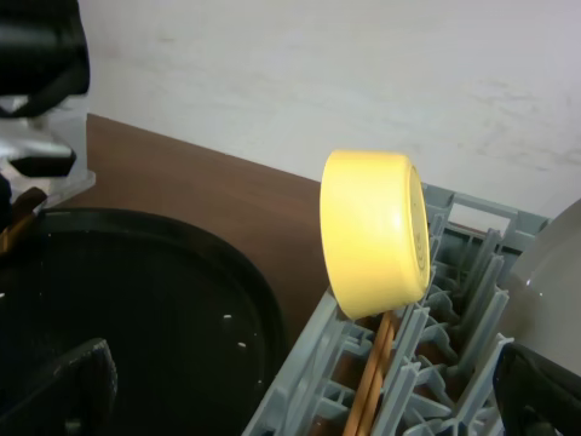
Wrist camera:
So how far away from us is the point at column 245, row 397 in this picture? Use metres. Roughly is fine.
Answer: I'd say 0.28 metres.
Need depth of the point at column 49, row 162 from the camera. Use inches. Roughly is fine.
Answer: Approximately 13 inches.
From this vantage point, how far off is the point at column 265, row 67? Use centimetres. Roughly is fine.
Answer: I'd say 63 centimetres.
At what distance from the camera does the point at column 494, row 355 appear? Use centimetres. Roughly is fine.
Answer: It's about 24 centimetres away.
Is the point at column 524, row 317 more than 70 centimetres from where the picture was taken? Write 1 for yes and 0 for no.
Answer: 0
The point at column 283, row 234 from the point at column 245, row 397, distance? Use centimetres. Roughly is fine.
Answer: Roughly 24 centimetres in a straight line.
